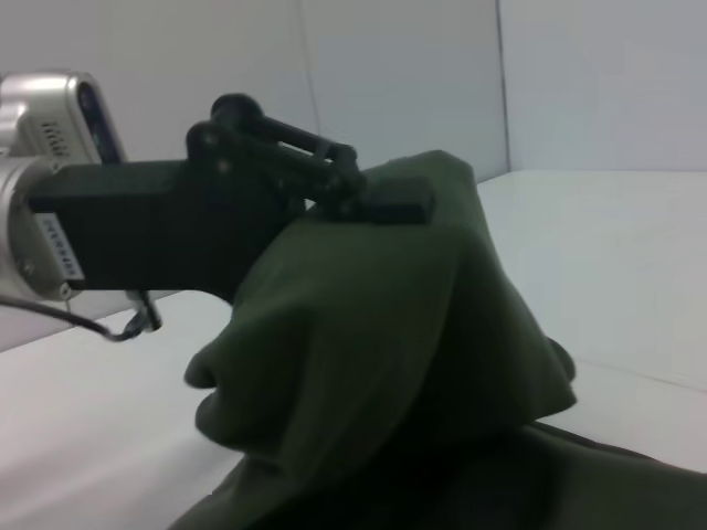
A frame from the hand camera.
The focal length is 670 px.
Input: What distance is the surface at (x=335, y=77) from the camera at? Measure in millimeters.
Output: 968 millimeters.
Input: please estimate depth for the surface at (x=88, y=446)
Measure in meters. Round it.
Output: I'd estimate 0.49 meters.
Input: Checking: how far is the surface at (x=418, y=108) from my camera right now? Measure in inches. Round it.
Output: Its depth is about 42 inches.
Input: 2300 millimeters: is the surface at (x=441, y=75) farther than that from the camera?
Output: No.
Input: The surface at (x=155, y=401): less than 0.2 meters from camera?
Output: No.
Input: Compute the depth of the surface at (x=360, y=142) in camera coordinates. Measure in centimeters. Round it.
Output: Looks like 102 centimeters.
